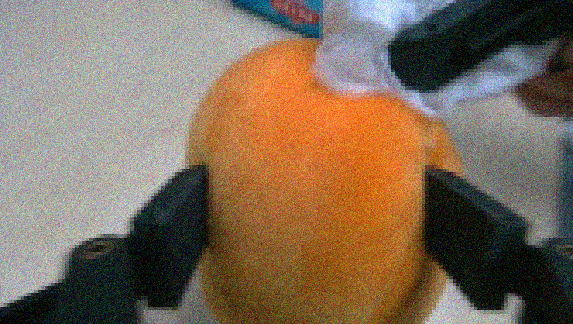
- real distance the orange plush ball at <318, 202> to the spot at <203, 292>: 10.4 centimeters
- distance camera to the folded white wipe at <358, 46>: 9.2 centimeters
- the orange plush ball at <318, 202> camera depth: 7.6 centimeters
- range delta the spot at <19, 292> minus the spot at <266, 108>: 5.6 centimeters
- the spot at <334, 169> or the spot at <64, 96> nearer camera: The spot at <334, 169>
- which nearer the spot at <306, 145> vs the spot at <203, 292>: The spot at <306, 145>
